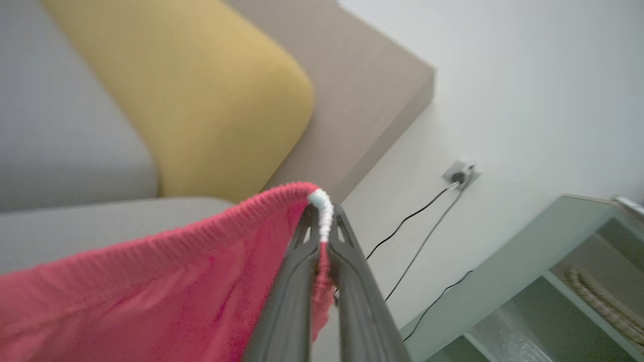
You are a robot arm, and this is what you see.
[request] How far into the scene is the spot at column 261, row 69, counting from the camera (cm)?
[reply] 45.4
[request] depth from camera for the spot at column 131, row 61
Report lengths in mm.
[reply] 549
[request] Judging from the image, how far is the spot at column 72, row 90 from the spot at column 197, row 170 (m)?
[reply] 0.271
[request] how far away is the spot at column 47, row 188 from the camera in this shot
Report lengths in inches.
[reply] 11.6
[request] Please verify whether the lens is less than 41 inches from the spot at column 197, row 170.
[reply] Yes
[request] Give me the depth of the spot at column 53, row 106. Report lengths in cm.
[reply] 37.6
